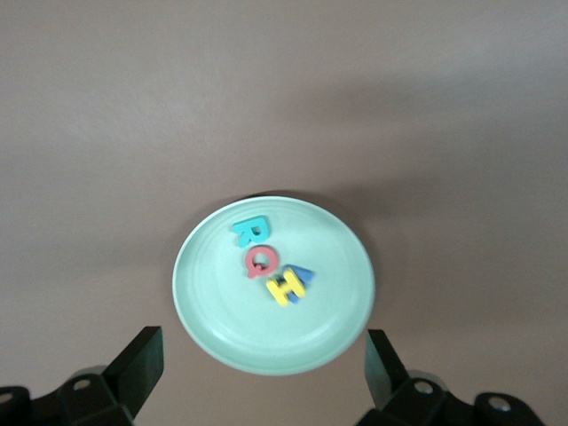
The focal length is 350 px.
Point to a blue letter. (303, 274)
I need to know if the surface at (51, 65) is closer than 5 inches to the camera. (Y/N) N
